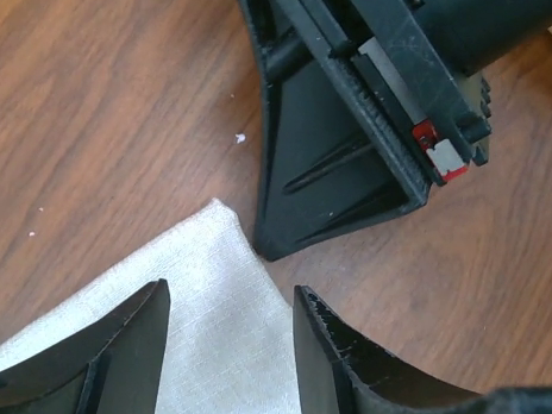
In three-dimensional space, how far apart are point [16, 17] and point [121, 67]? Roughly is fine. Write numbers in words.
Two inches
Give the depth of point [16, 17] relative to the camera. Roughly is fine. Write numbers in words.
Eight inches
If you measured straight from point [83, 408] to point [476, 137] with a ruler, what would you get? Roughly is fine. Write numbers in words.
Five inches
